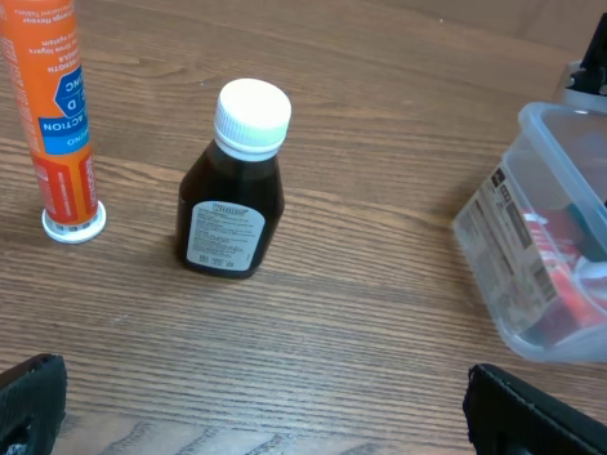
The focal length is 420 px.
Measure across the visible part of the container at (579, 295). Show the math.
Physical size ≈ 15.3 cm
Edges: (564, 107), (564, 361)
Size in the image = 361 - 107 = 254 px
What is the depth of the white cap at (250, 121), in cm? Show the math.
Physical size ≈ 3.4 cm
Edges: (243, 160), (259, 80)
Size in the image = √((259 - 243)² + (160 - 80)²) = 82 px
Depth = focal length × physical size / size in the image = 420 × 3.4 / 82 = 17.4 cm
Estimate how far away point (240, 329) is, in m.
0.23
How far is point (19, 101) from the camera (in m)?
0.17
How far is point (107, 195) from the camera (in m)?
0.26
